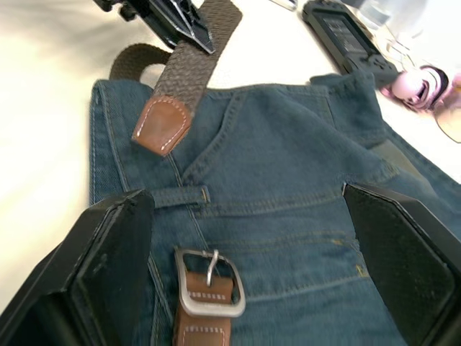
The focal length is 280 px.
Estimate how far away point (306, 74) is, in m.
0.421
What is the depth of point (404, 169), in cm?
30.3
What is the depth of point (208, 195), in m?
0.222
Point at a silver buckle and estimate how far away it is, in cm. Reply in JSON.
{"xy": [194, 308], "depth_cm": 15.8}
